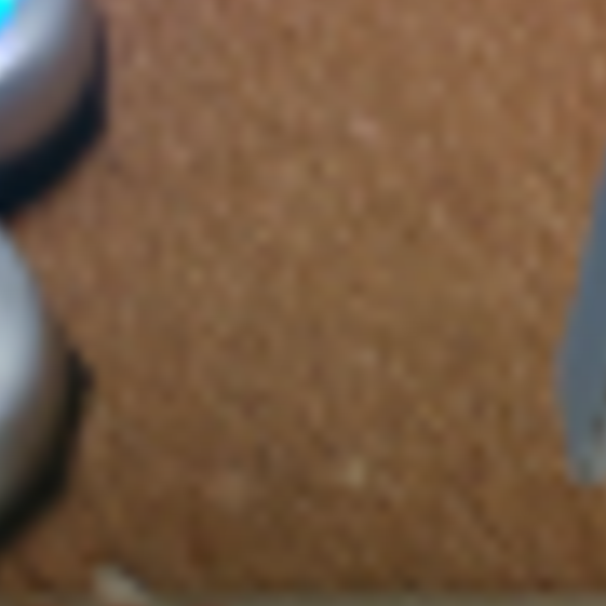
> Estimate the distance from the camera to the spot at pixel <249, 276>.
29.8 cm
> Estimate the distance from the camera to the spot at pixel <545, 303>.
29.3 cm
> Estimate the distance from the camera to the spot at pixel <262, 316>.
29.3 cm
